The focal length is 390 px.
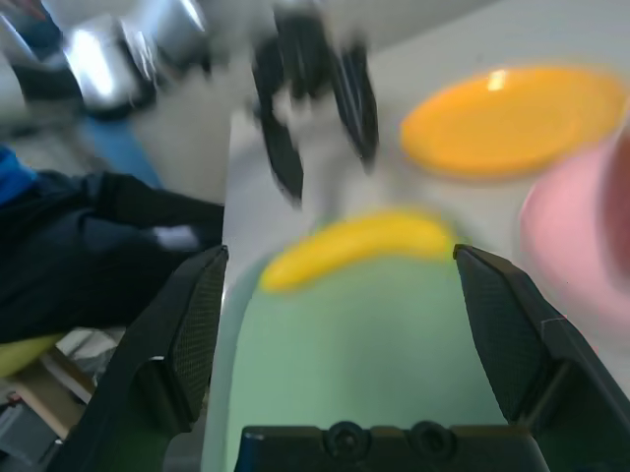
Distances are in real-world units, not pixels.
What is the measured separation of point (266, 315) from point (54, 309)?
33.2cm

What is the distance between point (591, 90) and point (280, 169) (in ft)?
0.963

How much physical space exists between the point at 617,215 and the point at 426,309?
5.33 inches

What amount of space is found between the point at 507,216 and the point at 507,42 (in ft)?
1.111

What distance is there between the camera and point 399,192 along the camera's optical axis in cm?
36.9

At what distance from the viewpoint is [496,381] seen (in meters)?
0.097

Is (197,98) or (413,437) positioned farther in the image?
(197,98)

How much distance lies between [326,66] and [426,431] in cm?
27.8

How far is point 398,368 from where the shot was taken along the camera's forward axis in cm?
23.6

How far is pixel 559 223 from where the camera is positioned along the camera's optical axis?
0.261 meters

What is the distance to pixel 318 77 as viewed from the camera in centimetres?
29.7

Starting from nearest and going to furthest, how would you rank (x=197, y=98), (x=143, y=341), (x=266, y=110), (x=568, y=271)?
(x=143, y=341)
(x=568, y=271)
(x=266, y=110)
(x=197, y=98)

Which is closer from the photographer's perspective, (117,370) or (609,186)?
(117,370)

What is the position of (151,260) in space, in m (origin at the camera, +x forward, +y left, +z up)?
(0.538, 0.221, -0.034)

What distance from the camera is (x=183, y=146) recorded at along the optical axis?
1210 millimetres

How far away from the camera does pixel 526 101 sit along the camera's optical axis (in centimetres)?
38.9

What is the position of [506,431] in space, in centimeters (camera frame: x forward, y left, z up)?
(6.1, -3.1, -3.1)

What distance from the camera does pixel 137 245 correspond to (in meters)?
0.539

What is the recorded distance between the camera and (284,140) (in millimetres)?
310

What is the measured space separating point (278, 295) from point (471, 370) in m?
0.163

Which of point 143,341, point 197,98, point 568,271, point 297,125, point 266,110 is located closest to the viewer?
point 143,341

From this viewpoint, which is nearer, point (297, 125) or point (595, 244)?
point (595, 244)

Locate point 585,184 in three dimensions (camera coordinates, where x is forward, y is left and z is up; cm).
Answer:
(27.0, -19.4, 3.6)
